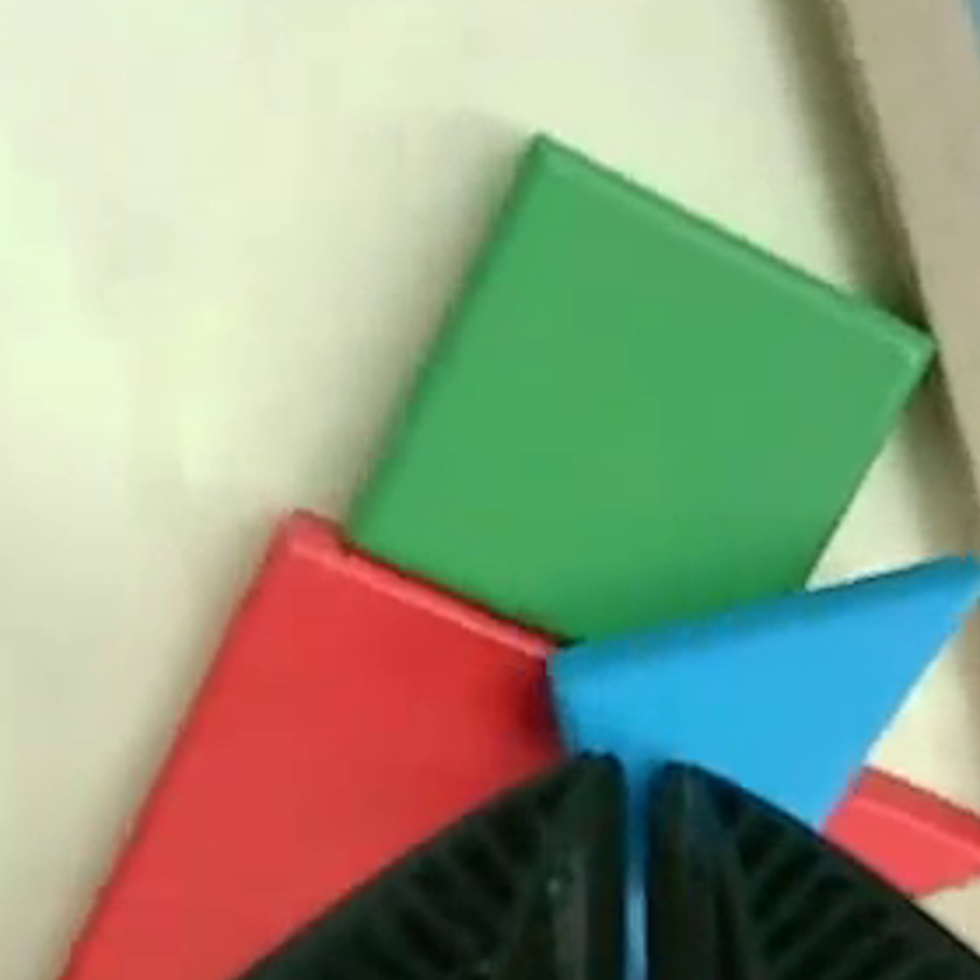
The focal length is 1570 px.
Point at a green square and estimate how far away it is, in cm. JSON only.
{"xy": [652, 411], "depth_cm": 12.2}
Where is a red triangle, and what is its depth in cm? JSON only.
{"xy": [372, 708], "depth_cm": 12.5}
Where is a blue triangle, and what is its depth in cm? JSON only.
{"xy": [775, 698], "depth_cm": 12.1}
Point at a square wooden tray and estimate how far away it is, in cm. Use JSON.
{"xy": [68, 43], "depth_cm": 11.9}
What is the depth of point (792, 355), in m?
0.122
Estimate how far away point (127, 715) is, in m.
0.132
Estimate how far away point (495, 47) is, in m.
0.123
